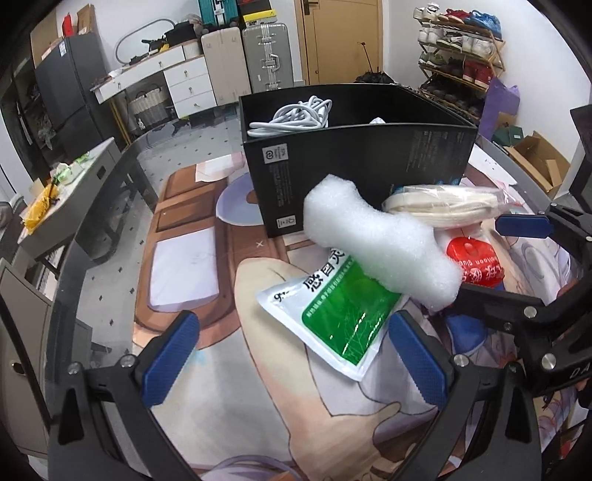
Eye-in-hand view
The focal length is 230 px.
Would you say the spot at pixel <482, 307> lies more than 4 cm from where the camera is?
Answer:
Yes
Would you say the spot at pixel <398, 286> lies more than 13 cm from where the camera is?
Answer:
No
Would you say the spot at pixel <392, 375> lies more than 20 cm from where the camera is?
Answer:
No
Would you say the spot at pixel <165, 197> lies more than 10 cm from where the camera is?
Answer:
Yes
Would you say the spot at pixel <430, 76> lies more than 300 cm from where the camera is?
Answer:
No
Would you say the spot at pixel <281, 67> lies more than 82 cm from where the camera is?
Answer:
Yes
